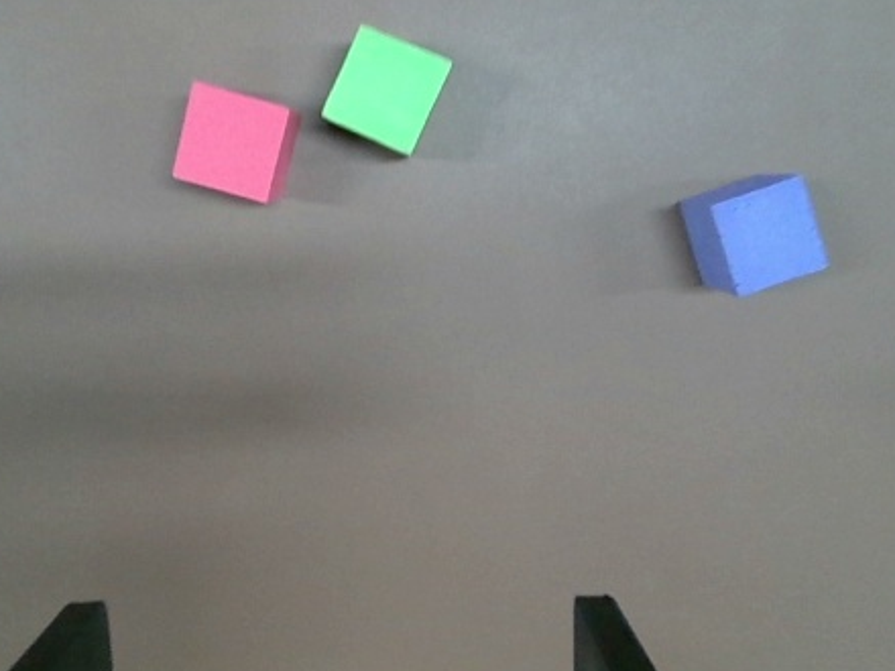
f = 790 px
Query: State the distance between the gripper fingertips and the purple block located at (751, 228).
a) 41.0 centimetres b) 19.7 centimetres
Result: a
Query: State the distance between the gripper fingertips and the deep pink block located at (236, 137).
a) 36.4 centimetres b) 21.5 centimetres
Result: a
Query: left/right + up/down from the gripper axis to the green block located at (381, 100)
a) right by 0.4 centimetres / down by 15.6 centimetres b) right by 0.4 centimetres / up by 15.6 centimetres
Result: b
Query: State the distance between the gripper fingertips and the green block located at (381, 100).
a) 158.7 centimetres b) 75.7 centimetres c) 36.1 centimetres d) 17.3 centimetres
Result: c
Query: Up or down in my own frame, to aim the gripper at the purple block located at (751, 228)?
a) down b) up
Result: b
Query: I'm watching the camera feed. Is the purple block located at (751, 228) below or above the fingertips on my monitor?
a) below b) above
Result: b
